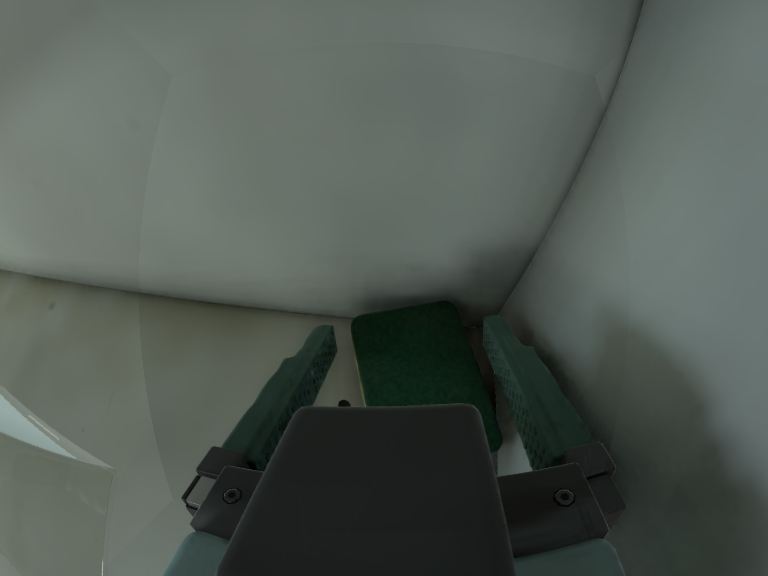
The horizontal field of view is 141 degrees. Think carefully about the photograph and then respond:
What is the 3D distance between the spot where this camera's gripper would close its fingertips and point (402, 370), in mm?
19

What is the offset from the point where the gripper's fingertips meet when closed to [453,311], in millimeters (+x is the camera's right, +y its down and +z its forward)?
(28, -11, 17)

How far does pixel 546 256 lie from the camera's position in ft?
0.442

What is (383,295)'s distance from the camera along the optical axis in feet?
0.630

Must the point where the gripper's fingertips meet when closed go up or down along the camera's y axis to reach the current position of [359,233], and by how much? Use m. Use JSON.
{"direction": "up", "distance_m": 0.052}

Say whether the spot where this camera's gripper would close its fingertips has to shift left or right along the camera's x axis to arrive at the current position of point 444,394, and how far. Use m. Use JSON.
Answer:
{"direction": "right", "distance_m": 0.018}

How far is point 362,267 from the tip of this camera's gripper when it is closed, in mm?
45

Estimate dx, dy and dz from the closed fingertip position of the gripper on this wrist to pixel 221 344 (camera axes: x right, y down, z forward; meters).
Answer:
(-0.128, 0.014, 0.031)

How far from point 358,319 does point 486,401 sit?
0.085 m

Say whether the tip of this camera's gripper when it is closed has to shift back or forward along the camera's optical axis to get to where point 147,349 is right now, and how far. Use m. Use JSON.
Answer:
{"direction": "forward", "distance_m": 0.023}

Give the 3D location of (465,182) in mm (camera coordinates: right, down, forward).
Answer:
(33, -43, 120)

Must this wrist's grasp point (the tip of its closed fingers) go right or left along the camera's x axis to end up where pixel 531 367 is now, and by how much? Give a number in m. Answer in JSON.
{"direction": "right", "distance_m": 0.042}

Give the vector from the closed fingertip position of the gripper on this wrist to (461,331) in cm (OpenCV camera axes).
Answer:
(3.1, 0.0, 0.9)

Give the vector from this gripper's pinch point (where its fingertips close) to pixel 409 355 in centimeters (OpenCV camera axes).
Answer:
(0.0, 1.1, 0.0)

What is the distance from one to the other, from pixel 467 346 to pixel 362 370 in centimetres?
6.0

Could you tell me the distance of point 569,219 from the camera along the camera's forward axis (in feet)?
0.374

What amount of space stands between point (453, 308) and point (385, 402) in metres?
0.070

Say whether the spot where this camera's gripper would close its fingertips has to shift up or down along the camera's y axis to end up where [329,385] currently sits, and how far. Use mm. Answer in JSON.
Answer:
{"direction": "down", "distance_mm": 35}

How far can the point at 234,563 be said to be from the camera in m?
0.021

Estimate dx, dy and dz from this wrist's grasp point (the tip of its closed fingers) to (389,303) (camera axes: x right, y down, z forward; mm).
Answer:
(-10, -16, 33)
